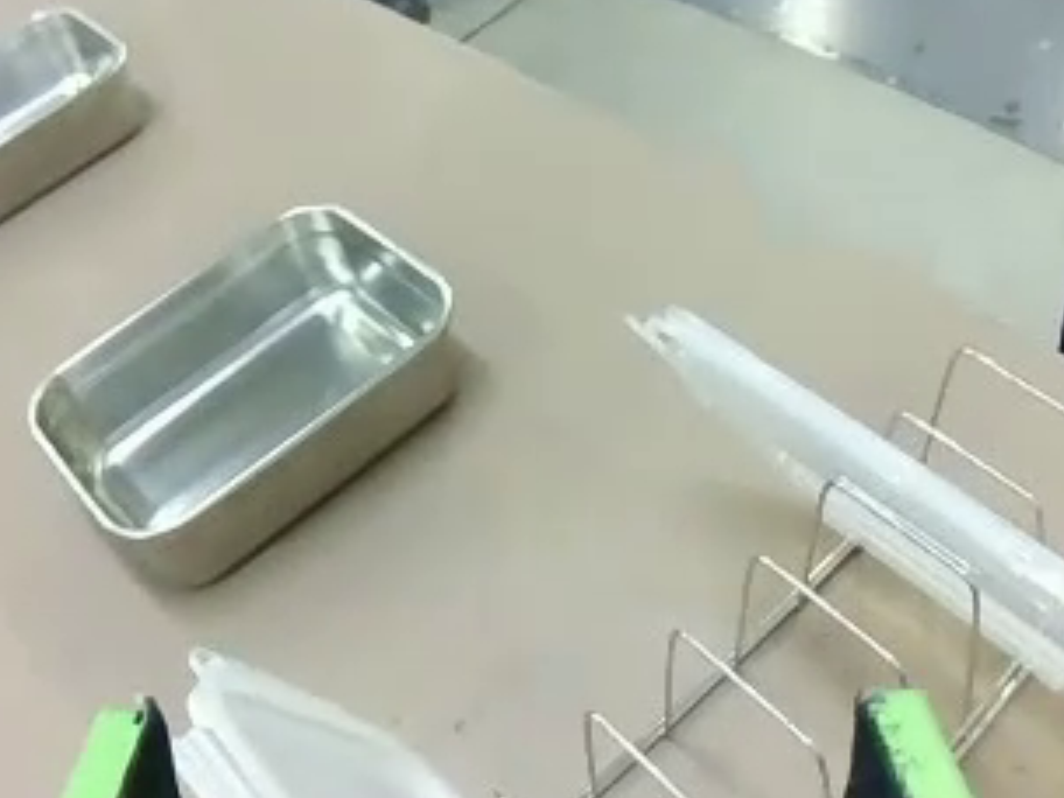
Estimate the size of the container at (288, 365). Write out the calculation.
True size ≈ 19.5 cm
Opposite edges: (89, 507), (425, 267)
Size in the image = √((425 - 89)² + (507 - 267)²) = 413 px
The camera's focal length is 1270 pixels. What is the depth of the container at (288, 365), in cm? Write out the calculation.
Distance from the camera = focal length × true size / size in the image = 1270 × 19.5 / 413 = 60.0 cm
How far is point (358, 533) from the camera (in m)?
0.550
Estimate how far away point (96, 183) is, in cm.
77.9
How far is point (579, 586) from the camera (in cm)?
50.6
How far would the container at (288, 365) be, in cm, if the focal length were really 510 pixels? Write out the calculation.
Distance from the camera = focal length × true size / size in the image = 510 × 19.5 / 413 = 24.1 cm
